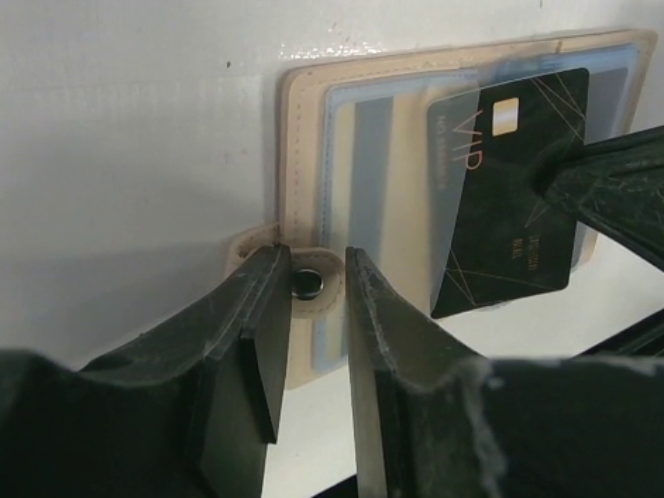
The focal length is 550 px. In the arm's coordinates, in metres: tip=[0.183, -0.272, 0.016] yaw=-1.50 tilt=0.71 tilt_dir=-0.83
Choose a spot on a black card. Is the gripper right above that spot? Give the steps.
Black card: at (512, 243)
Going straight down, the gripper lands at: (302, 242)
Offset right in the picture: about 0.082 m
Offset up in the picture: about -0.023 m
Picture right, in the arm's axes = (cos(yaw), sin(yaw)) = (cos(-1.50), sin(-1.50)) = (0.071, -0.997)
Picture up, in the arm's axes = (-sin(yaw), cos(yaw)) = (0.997, 0.071)
Move = offset right * picture right + offset up * picture up = 0.082 * (0.071, -0.997) + (-0.023) * (0.997, 0.071) = (-0.017, -0.083) m
Target = tip + move = (0.183, -0.272) + (-0.017, -0.083) = (0.166, -0.355) m
Length of the move = sqrt((-0.017)^2 + (-0.083)^2) = 0.085 m
Lined up (within 0.02 m)? 0.085 >= 0.02, so no
